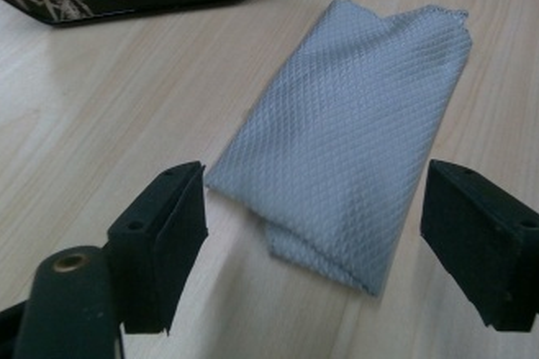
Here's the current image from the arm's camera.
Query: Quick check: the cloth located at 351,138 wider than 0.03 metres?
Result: Yes.
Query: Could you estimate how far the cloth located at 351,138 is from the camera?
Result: Looks like 14.3 centimetres.
